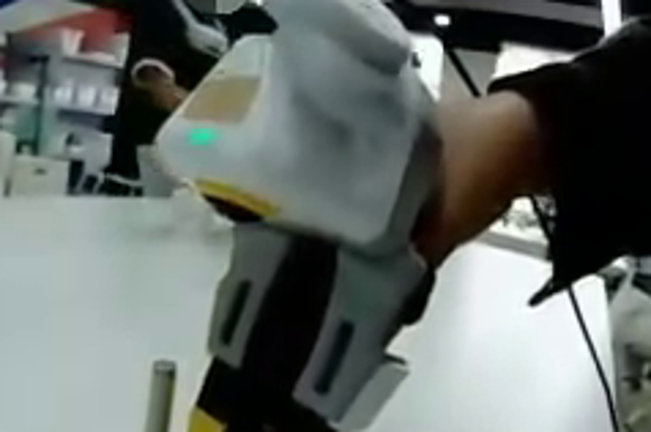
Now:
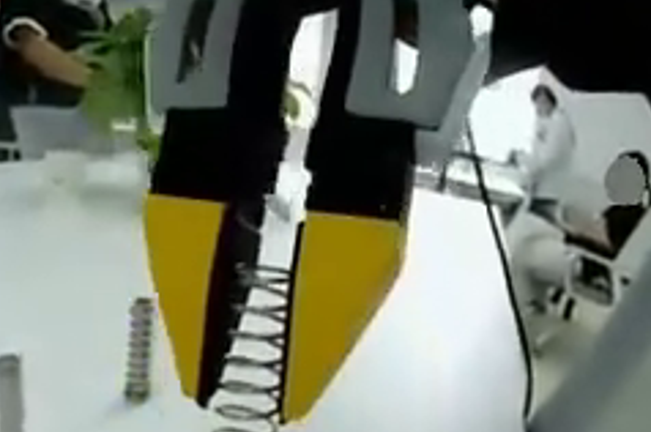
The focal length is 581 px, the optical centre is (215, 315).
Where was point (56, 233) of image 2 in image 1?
[182, 268]
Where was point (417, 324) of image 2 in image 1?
[523, 381]
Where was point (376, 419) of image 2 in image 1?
out of view
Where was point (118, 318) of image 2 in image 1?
hidden
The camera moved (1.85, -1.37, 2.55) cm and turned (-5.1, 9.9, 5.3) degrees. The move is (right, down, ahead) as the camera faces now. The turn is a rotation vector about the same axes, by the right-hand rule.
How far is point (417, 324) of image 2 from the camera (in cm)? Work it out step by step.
Same point in image 1: (523, 381)
Lens distortion: too large to triangulate
Estimated depth ~ 50.7 cm
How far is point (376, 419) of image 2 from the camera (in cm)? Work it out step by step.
Same point in image 1: out of view, so can't triangulate
Estimated depth ~ 33.1 cm
